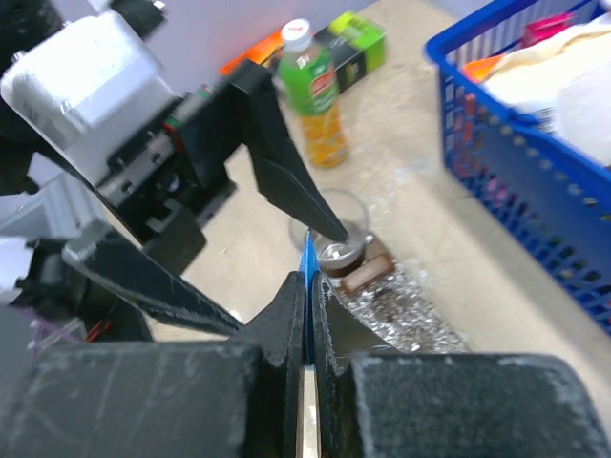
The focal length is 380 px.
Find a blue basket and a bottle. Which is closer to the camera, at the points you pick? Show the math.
Blue basket: at (544, 191), depth ≈ 35.1 cm
Bottle: at (306, 71), depth ≈ 41.7 cm
Depths: 35.1 < 41.7
Answer: blue basket
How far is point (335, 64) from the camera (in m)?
0.596
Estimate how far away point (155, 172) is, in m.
0.195
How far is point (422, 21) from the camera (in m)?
0.677
